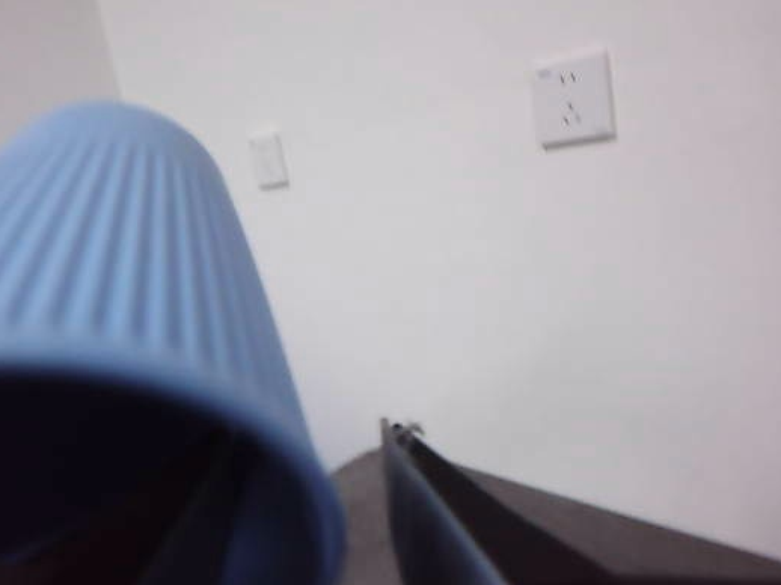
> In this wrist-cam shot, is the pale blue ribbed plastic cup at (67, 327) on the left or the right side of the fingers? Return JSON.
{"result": "left"}
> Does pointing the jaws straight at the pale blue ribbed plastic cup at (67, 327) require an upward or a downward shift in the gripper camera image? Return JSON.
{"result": "up"}
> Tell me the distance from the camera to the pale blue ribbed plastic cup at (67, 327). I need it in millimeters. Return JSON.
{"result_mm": 77}
